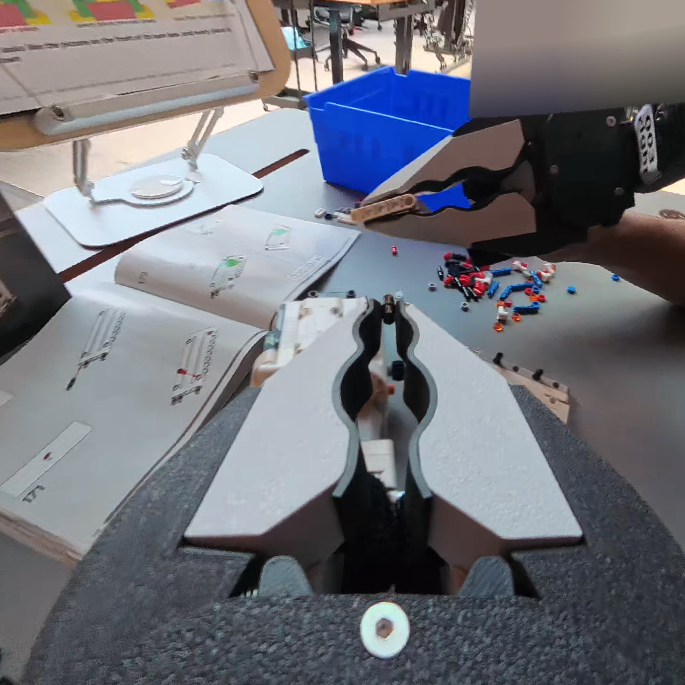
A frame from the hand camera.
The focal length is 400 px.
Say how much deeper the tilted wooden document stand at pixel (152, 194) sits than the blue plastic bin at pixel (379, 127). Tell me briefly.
Something like 0.070 metres.
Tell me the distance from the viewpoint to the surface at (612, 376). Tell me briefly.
I'd estimate 0.299 metres.
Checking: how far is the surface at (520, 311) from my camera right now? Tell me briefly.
Estimated at 0.356 metres.
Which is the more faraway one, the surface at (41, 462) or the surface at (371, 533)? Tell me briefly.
I think the surface at (41, 462).
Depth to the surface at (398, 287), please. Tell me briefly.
0.395 metres, roughly.
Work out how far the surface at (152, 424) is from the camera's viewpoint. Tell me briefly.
The surface at (152, 424) sits about 0.292 metres away.
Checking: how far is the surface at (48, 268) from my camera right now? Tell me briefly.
0.368 metres.
